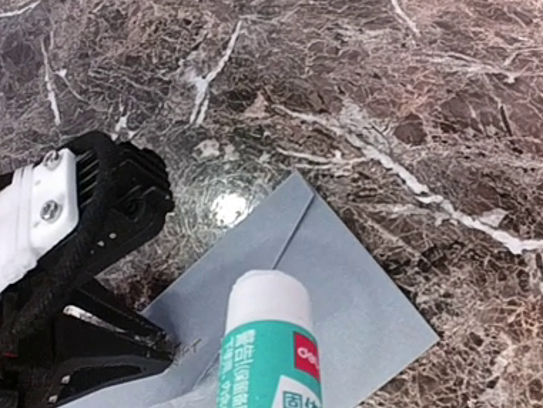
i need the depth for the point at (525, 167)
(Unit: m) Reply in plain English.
I'd estimate 0.215 metres.

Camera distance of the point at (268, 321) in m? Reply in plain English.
About 0.106 metres from the camera.

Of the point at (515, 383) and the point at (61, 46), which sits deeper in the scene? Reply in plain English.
The point at (61, 46) is further away.

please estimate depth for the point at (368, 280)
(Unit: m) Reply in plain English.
The camera is 0.228 metres from the point at (368, 280).

